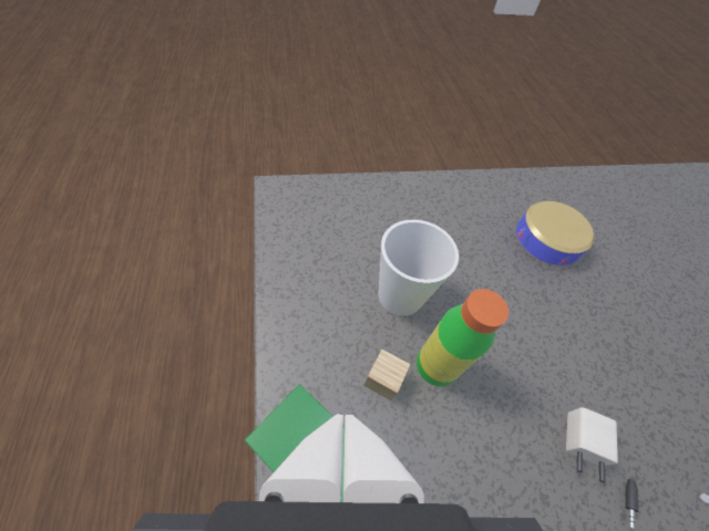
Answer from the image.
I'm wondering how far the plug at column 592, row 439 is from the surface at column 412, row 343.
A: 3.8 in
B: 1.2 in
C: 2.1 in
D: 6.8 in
D
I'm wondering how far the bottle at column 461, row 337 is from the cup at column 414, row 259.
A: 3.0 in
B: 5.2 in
B
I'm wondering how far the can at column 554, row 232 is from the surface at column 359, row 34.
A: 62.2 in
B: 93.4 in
B
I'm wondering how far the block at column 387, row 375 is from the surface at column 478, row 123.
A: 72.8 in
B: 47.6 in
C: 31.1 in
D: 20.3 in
A
